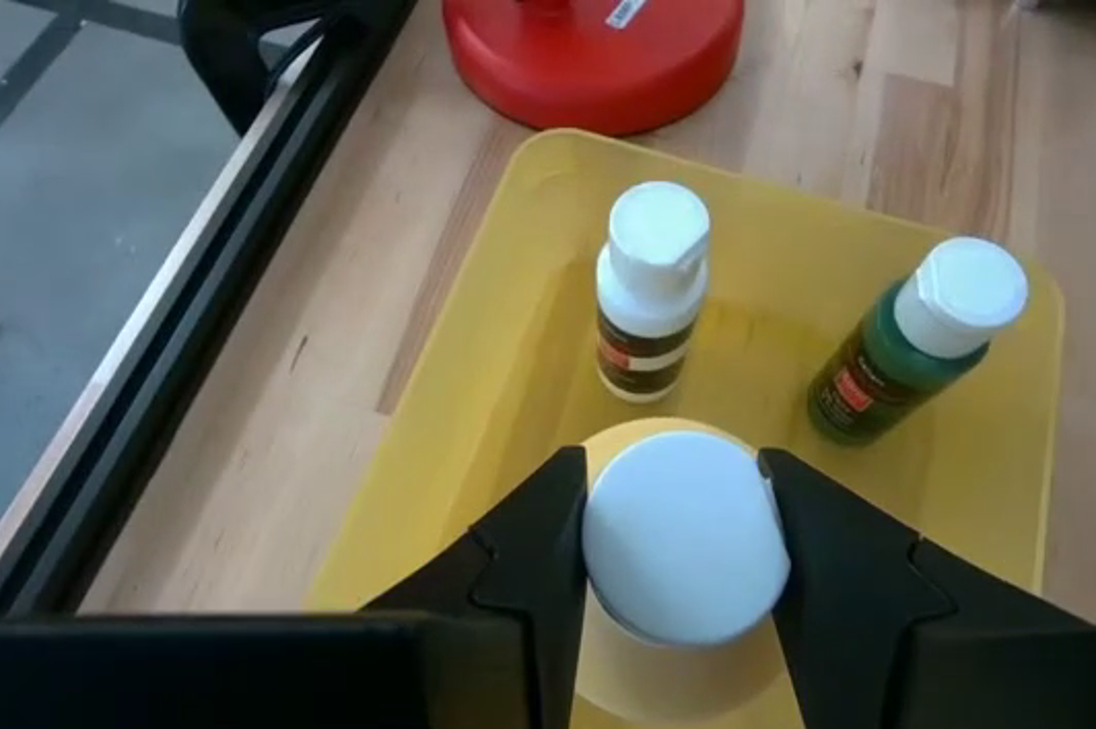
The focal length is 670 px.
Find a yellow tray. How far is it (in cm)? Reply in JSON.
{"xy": [507, 400], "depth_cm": 26.3}
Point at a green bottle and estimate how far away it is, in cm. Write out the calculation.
Pixel: (919, 340)
Endpoints: (876, 302), (954, 380)
Size in the image = sqrt((954 - 876)^2 + (380 - 302)^2) = 110 px
True size: about 3.1 cm
Distance from the camera = focal length * true size / size in the image = 670 * 3.1 / 110 = 18.9 cm
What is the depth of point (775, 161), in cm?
31.0
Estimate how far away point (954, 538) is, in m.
0.247
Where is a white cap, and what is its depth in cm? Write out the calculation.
Pixel: (961, 299)
Endpoints: (913, 344), (1004, 252)
Size in the image = sqrt((1004 - 913)^2 + (344 - 252)^2) = 129 px
True size: about 3.3 cm
Distance from the camera = focal length * true size / size in the image = 670 * 3.3 / 129 = 17.1 cm
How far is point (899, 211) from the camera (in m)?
0.301
